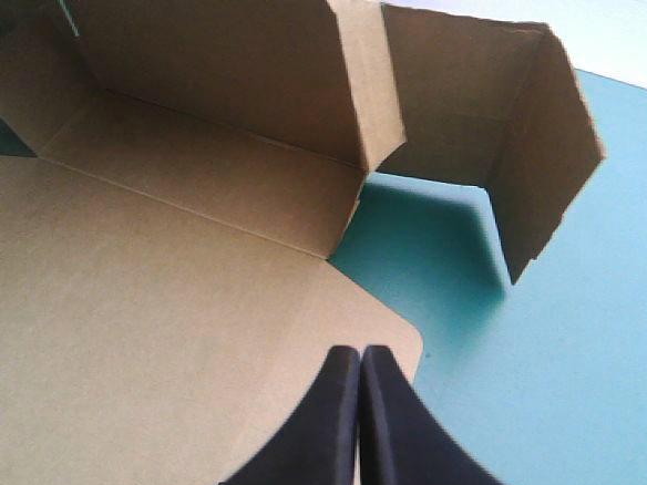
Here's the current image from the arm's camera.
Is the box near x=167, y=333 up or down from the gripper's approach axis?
Down
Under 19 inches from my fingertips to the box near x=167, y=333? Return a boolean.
True
